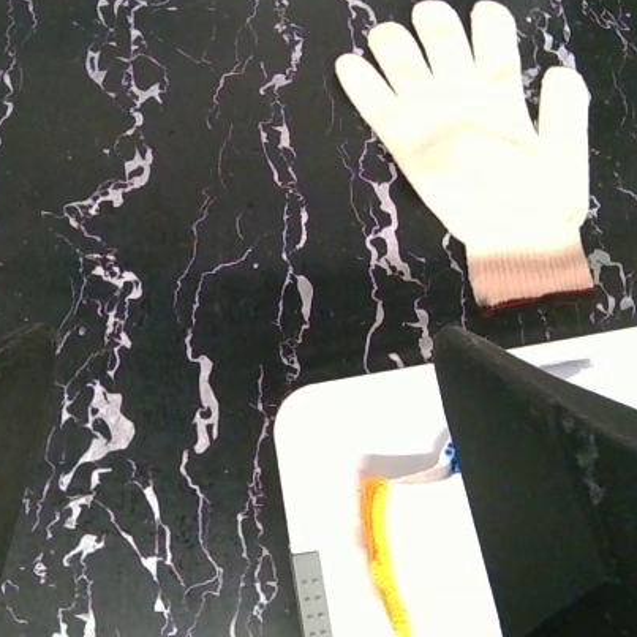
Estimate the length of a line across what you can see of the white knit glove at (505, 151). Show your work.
Physical size ≈ 21.2 cm
Edge pixels: (415, 7), (591, 289)
Size in the image = √((591 - 415)² + (289 - 7)²) = 332 px
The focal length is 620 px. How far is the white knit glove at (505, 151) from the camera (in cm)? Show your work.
Distance = focal length · physical size / size in the image = 620 · 21.2 / 332 = 39.6 cm
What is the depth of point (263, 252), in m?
0.366
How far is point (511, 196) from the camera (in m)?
0.370
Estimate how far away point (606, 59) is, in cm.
41.3
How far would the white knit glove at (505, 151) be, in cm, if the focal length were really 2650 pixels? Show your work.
Distance = focal length · physical size / size in the image = 2650 · 21.2 / 332 = 169.2 cm
